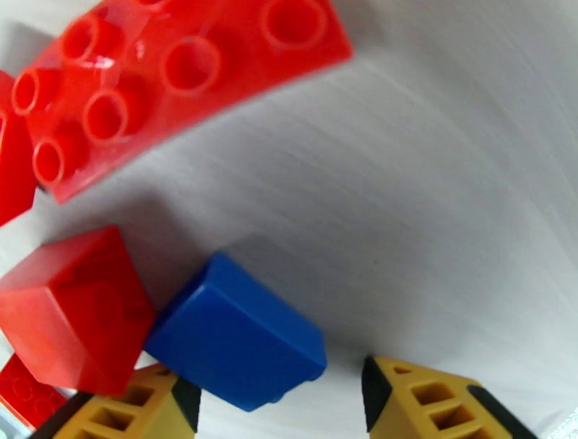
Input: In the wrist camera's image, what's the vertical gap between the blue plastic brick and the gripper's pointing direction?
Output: up by 3.3 cm
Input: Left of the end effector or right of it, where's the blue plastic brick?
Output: left
